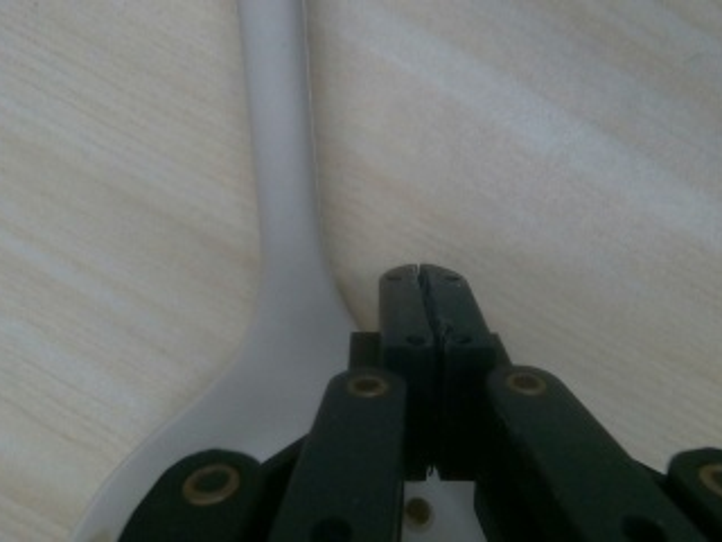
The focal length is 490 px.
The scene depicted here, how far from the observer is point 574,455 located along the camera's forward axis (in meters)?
0.06

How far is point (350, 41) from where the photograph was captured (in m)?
0.13

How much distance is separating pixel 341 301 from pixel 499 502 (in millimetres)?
72

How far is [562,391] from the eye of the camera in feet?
0.23

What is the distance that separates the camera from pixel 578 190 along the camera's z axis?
13.5 cm

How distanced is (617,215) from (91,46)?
0.505 ft

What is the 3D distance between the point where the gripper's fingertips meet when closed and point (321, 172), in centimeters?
4.5

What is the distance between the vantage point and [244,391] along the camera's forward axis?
0.14 meters

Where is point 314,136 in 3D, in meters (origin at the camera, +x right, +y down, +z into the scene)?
(-0.012, -0.036, 0.131)

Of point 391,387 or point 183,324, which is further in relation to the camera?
point 183,324

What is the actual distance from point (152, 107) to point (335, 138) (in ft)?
0.17

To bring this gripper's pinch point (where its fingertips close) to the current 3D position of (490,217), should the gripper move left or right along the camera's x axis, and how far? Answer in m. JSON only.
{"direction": "right", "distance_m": 0.025}

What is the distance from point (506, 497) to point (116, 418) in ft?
0.43

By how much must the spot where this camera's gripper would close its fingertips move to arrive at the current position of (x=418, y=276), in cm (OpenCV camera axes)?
(0.3, -0.5, 1.0)

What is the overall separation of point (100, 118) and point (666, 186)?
0.525ft

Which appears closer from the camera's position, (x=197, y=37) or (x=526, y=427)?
(x=526, y=427)

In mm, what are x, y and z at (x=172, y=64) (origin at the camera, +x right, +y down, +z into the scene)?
(-52, -57, 137)

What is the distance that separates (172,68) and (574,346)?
13.9cm

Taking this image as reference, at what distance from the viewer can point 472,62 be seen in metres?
0.13

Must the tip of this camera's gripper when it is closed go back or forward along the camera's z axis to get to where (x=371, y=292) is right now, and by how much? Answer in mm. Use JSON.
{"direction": "forward", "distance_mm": 22}

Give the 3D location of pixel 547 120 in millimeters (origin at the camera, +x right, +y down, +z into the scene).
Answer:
(51, -41, 132)

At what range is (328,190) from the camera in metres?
0.14

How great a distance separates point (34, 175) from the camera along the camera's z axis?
143mm

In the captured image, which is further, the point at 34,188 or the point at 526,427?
the point at 34,188

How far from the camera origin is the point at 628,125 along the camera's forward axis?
13.1cm
